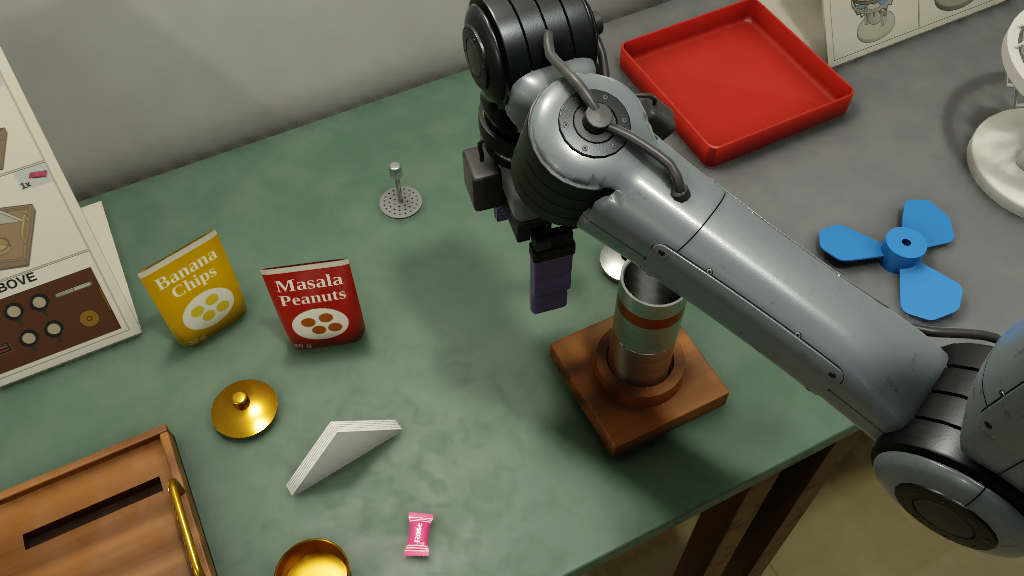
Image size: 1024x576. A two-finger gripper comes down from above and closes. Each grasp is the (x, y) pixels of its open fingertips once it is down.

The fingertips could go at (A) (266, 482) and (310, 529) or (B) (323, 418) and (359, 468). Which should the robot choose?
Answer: B

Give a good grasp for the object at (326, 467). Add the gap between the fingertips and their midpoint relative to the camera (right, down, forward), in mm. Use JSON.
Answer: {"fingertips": [[324, 489], [353, 402]], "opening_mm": 83, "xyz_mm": [-148, 135, 759]}

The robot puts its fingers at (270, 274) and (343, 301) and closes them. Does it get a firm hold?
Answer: No

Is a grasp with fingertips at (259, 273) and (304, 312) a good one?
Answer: Yes

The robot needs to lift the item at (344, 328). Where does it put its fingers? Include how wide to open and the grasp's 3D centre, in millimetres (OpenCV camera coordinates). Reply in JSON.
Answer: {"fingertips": [[260, 295], [361, 277]], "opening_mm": 90, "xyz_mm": [-180, -1, 791]}

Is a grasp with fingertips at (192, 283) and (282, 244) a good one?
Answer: No

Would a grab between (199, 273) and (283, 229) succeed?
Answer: No

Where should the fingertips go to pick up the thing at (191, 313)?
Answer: [[145, 299], [231, 250]]

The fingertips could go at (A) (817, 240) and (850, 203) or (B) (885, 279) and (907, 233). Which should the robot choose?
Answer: B

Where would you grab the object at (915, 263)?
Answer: [[883, 230], [893, 297]]

